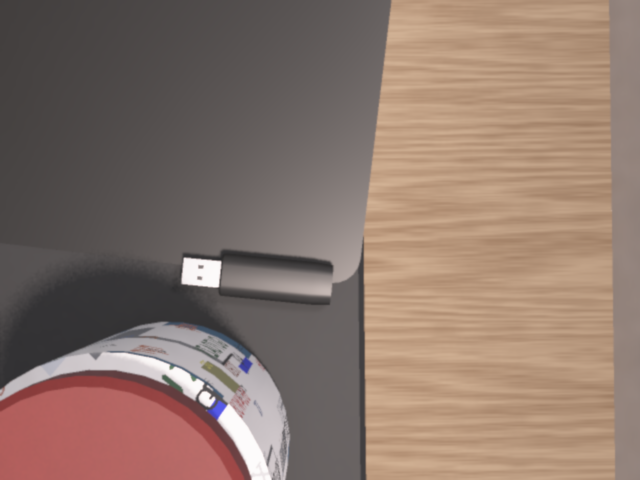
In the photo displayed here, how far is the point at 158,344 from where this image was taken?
0.846ft

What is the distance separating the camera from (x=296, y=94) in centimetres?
33.4

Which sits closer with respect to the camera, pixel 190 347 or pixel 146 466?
pixel 146 466

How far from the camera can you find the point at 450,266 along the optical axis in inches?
46.90

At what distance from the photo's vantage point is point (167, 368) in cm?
23.0

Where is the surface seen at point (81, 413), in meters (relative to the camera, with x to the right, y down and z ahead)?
(-0.048, 0.035, 0.210)

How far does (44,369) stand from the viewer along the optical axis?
22.9cm

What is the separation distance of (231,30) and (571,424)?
0.953m

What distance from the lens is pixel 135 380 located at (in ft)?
0.703

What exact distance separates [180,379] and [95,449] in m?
0.026

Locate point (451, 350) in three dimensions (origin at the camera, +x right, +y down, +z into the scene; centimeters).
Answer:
(15.0, 12.6, 119.0)

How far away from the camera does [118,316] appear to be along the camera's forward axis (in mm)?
333

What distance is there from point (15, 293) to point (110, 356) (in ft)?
0.382

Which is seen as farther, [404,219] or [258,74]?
[404,219]

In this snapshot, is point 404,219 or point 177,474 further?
point 404,219

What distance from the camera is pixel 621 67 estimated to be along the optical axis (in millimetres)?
1148

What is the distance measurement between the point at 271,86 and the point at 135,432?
6.04 inches

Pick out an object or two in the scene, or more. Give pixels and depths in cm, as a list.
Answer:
- plug (263,278): 32.2 cm
